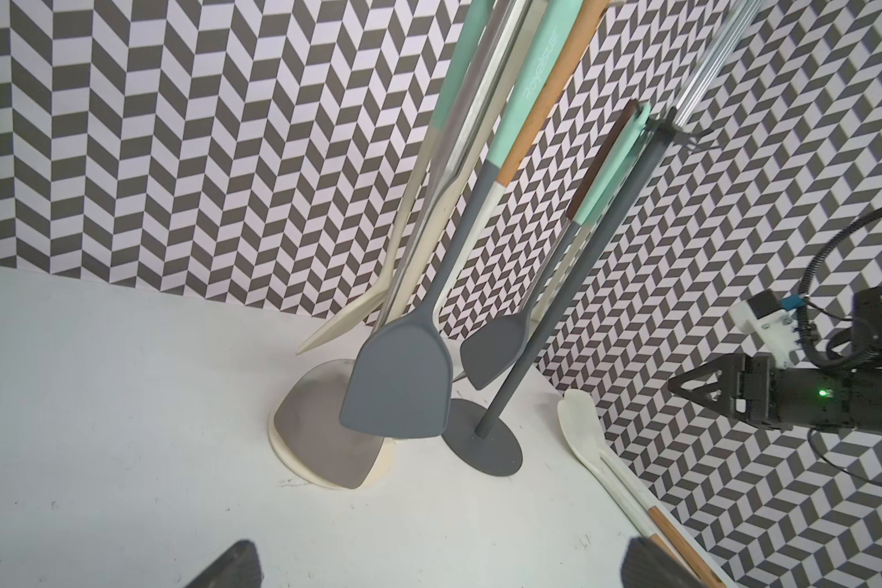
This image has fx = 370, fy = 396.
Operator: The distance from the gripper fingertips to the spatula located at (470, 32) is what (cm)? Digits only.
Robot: 27
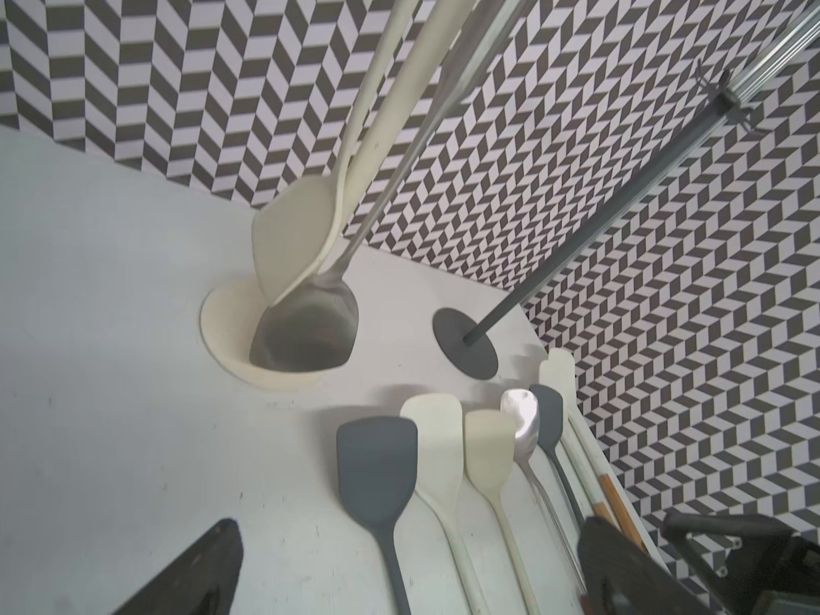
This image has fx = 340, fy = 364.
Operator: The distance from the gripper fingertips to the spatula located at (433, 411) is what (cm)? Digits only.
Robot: 31
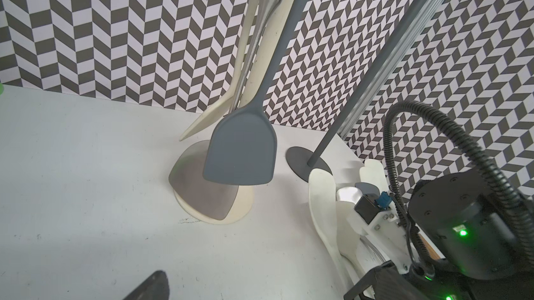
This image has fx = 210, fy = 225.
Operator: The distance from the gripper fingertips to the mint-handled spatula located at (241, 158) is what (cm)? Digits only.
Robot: 18
